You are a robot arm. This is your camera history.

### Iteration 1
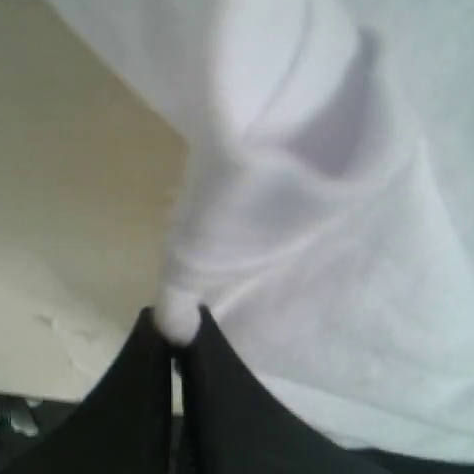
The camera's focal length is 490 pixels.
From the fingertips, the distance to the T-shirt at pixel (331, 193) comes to 61 millimeters.

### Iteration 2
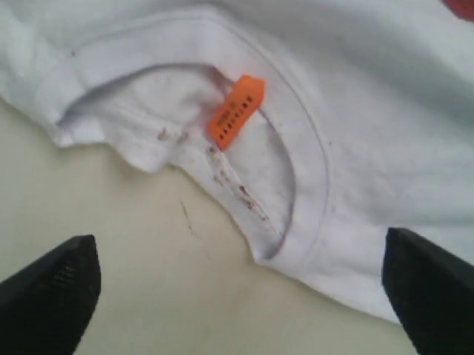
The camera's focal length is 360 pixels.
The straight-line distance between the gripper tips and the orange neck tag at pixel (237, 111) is 86 millimeters.

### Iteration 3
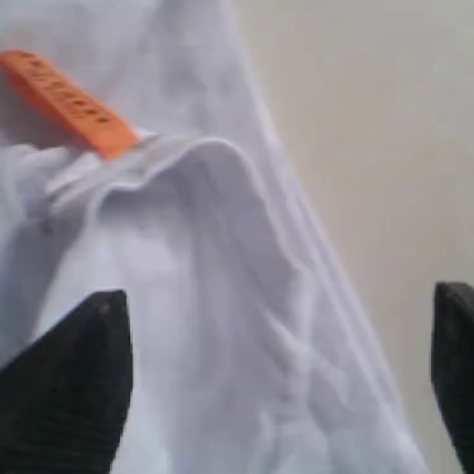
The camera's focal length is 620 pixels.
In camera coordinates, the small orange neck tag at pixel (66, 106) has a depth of 193 millimeters.
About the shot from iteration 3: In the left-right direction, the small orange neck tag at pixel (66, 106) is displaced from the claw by 65 millimeters left.
